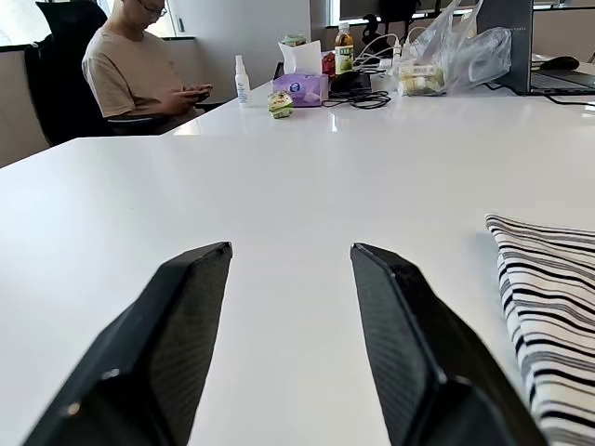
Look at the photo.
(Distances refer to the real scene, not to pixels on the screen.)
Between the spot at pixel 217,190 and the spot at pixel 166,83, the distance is 106.9 cm.
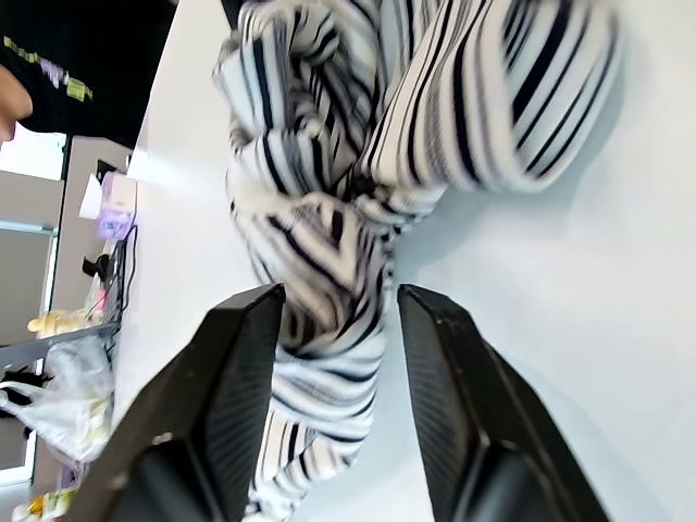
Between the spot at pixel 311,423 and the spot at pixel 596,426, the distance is 8.4 cm.
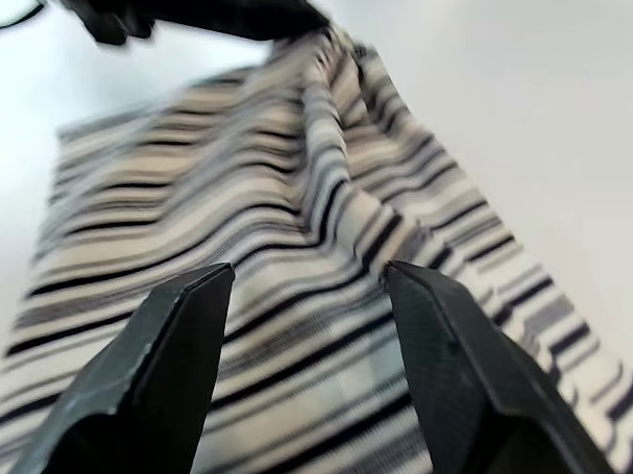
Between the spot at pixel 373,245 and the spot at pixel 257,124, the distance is 9.0 cm.
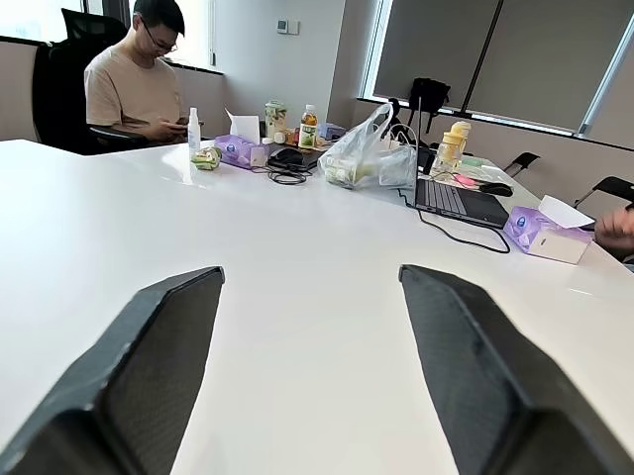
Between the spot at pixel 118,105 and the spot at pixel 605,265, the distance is 161.2 cm.
